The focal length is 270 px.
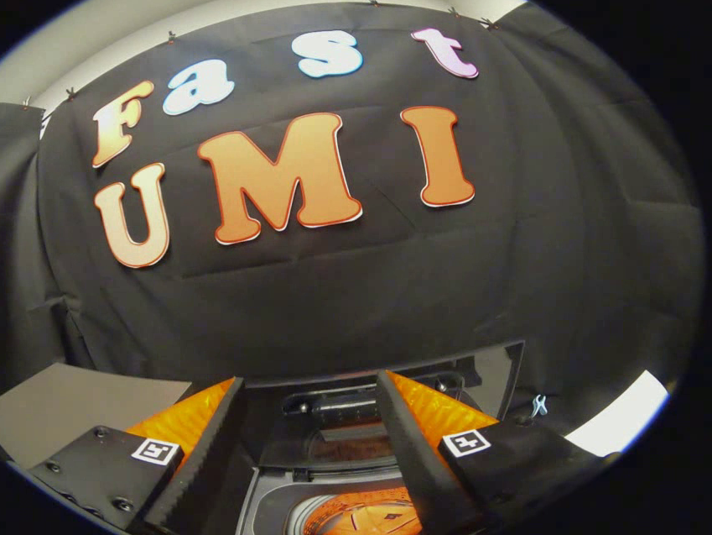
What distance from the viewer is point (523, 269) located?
28.59 inches

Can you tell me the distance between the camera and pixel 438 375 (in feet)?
1.033

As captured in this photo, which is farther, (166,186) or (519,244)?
(519,244)

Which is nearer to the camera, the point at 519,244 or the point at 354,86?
the point at 354,86

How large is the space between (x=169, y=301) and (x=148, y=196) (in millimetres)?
352

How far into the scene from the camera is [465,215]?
26.46 inches

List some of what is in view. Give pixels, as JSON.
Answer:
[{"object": "washing machine", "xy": [301, 494]}]

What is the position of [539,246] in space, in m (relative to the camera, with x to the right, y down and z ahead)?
(0.603, -0.072, 0.718)

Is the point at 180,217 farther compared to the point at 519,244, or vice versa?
the point at 519,244

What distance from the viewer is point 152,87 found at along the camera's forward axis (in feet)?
1.599

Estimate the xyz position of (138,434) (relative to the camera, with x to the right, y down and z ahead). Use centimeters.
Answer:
(-7.9, 7.7, 5.7)

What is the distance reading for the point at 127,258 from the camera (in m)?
0.591

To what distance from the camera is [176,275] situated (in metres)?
0.615

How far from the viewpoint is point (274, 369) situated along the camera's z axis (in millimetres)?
685

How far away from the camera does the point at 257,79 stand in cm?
54.0

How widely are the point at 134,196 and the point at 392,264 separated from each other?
76.6 cm

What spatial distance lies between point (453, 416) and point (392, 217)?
59.2 cm

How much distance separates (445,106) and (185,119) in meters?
0.747
